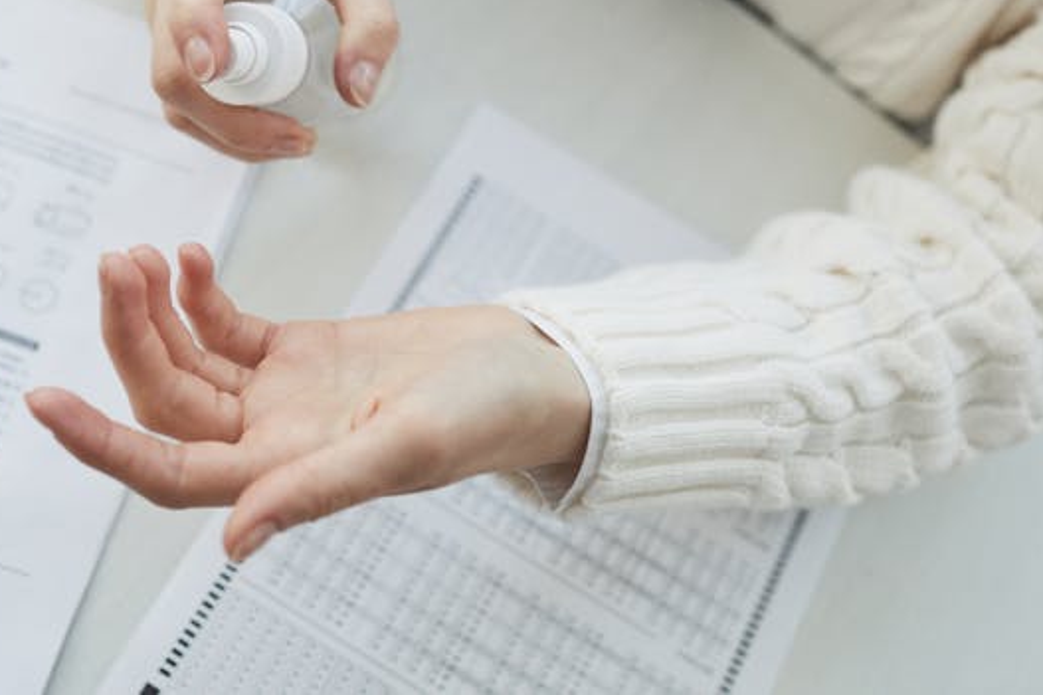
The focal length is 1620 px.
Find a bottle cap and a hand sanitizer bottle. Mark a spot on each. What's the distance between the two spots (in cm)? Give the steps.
Bottle cap: at (260, 56), depth ~ 57.3 cm
Hand sanitizer bottle: at (282, 52), depth ~ 57.9 cm
Offset in the image plane ~ 0.7 cm
Depth offset = 57.9 - 57.3 = 0.6 cm
Total distance = sqrt(offset in the image plane**2 + depth offset**2) = sqrt(0.7**2 + 0.6**2) = 0.9 cm
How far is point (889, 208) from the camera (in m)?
0.680
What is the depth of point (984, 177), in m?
0.670
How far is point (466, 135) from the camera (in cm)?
70.2
